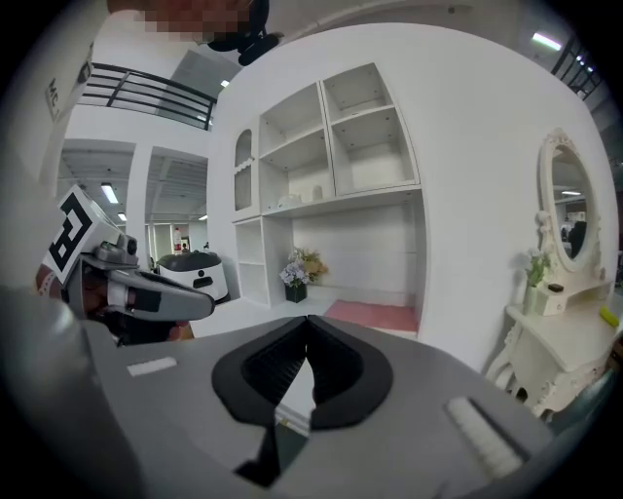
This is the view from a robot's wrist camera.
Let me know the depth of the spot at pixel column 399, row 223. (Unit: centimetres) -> 62 centimetres
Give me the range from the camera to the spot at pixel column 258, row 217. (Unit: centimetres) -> 72 centimetres
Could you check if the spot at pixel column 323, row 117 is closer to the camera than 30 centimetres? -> no
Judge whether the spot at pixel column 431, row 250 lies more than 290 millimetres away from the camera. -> yes
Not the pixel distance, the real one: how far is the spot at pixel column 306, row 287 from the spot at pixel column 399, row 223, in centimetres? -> 62 centimetres
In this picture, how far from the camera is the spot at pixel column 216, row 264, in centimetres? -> 110 centimetres
